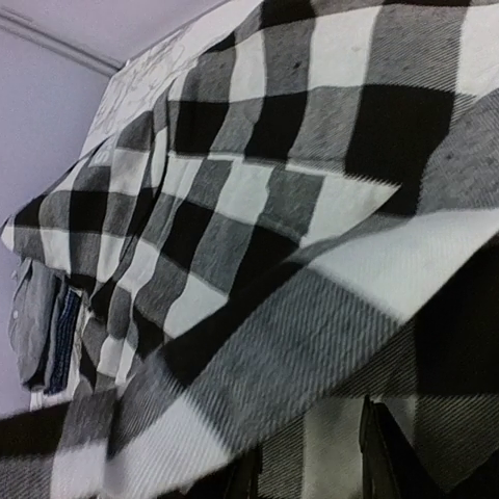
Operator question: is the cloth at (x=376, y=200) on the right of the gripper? Yes.
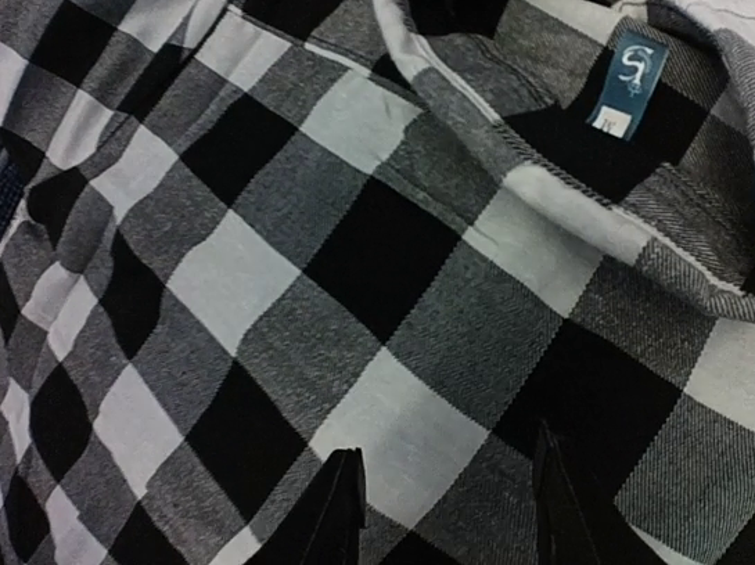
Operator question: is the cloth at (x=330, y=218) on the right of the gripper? No.
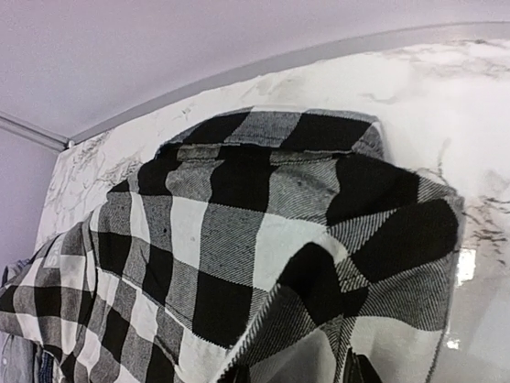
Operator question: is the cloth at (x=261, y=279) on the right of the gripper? No.
